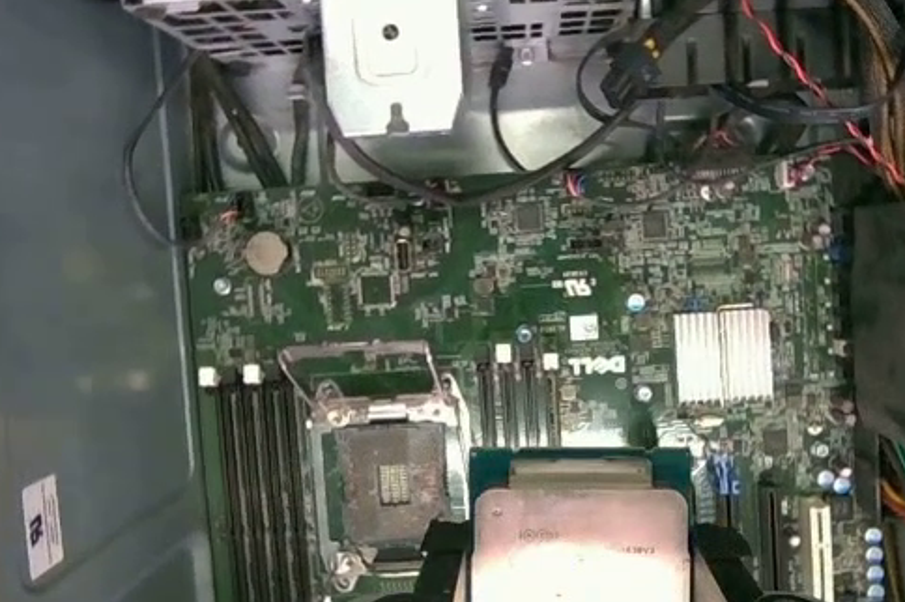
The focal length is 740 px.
### Rotating the image by a full turn, which half holds the silver heatsink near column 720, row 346, right or left?
Right.

### Where would the silver heatsink land, top or bottom, once the image is given a quarter-turn clockwise?
Bottom.

